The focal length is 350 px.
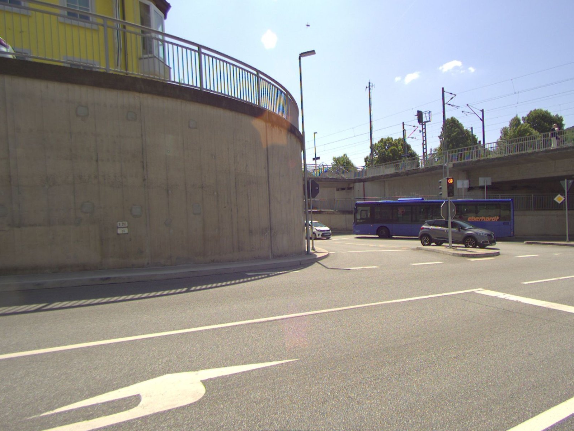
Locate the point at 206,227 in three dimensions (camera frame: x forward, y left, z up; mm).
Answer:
(10086, 2263, -343)

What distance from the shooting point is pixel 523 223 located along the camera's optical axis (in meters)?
28.1

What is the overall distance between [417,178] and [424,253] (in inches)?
912

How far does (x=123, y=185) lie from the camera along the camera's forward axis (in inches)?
343

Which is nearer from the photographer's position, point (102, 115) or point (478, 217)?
point (102, 115)

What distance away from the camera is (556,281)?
27.2 feet

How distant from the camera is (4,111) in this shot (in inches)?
299

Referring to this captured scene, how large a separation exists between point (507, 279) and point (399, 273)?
8.23 feet

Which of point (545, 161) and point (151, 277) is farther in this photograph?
point (545, 161)

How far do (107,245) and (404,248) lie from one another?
13215 mm

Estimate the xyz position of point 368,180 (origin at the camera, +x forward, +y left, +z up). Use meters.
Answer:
(39.01, -9.11, 3.75)

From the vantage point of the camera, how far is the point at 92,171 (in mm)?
8361

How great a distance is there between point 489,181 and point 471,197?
9175mm

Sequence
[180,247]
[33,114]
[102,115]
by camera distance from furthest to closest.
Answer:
[180,247]
[102,115]
[33,114]

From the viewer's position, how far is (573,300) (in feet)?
20.8

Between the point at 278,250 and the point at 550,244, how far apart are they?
16.0 m

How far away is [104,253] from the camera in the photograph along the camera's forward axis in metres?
8.49

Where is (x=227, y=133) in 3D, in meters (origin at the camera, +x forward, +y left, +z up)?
(10.75, 1.77, 2.38)

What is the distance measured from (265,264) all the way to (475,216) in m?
21.4

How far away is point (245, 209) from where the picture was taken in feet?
36.9

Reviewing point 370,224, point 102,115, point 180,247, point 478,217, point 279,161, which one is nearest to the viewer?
point 102,115

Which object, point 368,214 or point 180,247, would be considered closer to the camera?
point 180,247

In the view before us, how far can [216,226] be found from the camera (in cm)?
1033
